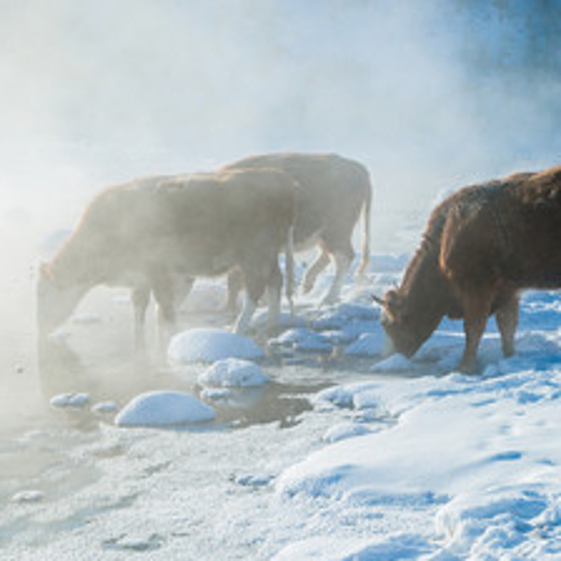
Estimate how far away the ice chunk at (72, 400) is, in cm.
705.1
